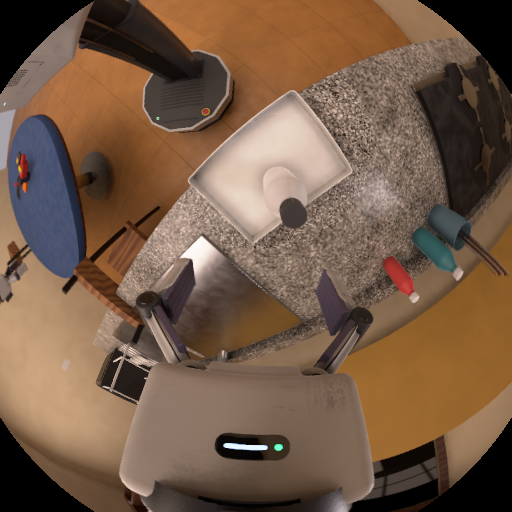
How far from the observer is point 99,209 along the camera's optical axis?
1327mm

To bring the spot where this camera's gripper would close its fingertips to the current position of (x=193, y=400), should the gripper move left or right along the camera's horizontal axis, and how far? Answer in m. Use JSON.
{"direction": "left", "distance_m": 0.019}

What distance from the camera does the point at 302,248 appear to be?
0.493 meters

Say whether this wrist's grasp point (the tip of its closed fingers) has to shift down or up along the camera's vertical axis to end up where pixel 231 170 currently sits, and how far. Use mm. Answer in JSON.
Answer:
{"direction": "up", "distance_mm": 208}

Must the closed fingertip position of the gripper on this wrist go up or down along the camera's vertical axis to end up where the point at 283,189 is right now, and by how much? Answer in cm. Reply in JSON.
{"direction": "up", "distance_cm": 10.7}

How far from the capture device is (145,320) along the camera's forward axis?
86 millimetres

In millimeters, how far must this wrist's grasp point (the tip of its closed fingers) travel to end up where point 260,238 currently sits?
309

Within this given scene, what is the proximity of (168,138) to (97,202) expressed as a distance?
1.033 m

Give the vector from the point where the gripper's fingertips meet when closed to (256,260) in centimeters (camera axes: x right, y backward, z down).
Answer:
(0.1, -38.4, -0.3)

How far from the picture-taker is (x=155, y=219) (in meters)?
1.411

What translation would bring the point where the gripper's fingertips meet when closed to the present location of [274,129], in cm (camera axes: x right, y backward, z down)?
(3.8, -18.5, -28.4)

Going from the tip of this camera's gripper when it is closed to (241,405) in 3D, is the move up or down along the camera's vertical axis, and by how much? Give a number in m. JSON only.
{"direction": "down", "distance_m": 0.026}

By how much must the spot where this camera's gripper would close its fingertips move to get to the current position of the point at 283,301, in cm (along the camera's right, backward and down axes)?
(9.5, -48.2, 14.3)

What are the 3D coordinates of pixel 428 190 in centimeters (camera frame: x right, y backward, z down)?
(53.1, -35.6, -20.2)

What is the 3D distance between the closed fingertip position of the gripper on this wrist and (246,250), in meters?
0.368

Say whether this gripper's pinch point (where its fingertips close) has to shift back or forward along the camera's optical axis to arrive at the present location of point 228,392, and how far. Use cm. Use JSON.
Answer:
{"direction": "back", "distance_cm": 9.4}

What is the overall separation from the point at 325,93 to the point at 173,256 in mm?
595

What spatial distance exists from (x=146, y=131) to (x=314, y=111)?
133.6 cm

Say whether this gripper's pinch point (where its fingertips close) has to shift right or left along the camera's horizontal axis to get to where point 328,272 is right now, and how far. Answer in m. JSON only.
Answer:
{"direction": "right", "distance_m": 0.051}

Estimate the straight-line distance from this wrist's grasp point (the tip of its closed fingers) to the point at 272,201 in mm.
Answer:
150
